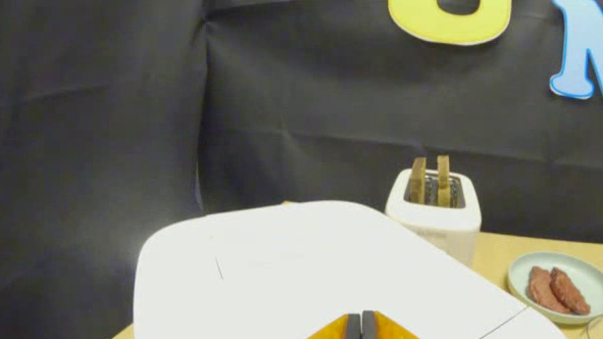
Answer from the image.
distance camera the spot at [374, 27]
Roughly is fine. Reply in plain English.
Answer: I'd say 687 millimetres.
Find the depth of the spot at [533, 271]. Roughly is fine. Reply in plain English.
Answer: Roughly 426 millimetres.
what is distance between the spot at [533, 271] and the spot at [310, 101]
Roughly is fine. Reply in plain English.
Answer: Straight line: 659 millimetres.
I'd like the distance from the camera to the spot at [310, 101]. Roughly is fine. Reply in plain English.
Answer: It's about 805 millimetres away.
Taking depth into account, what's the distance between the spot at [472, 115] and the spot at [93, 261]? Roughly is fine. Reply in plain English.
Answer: It comes to 997 millimetres.
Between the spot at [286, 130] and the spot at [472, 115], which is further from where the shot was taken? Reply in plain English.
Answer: That would be the spot at [286, 130].
